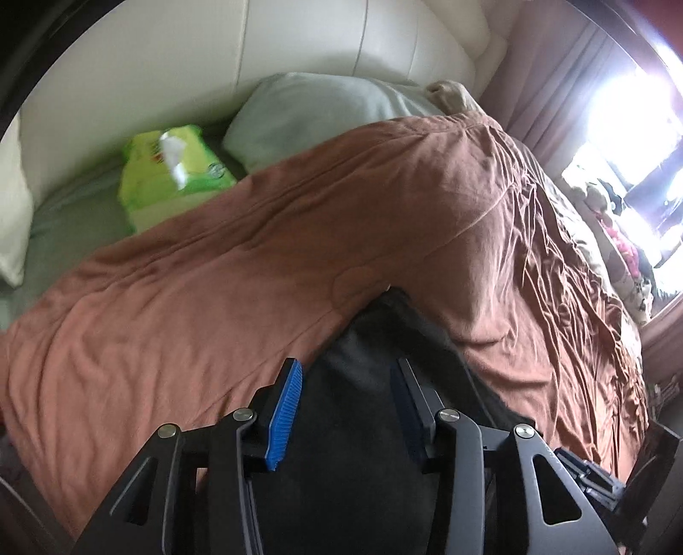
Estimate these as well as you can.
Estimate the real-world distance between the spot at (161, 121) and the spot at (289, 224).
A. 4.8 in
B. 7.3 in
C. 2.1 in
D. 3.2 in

B

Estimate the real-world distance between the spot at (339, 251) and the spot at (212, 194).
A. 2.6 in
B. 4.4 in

B

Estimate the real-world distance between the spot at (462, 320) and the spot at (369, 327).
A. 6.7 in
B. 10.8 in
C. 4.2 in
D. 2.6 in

C

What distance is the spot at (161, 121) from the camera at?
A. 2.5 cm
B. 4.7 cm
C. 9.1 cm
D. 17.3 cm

D

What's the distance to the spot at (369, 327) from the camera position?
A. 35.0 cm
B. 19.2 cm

B

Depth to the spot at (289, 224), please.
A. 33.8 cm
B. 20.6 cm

B

